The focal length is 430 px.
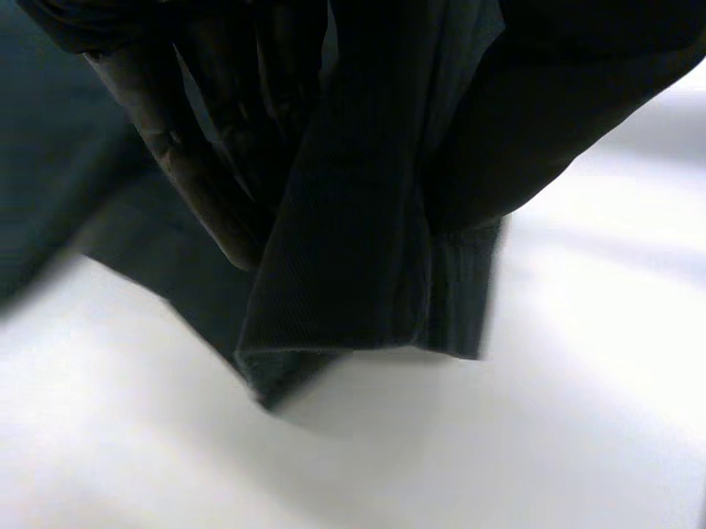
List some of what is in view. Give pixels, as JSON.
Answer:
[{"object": "trousers", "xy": [354, 254]}]

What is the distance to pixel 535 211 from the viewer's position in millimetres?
306
